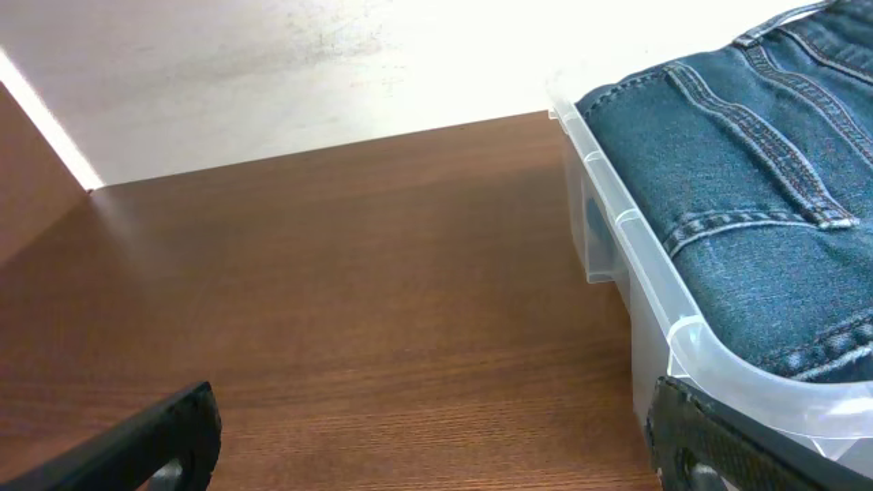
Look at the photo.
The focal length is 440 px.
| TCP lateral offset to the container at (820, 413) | right by 94 mm |
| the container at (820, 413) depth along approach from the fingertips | 7 mm |
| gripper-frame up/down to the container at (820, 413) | down by 11 mm |
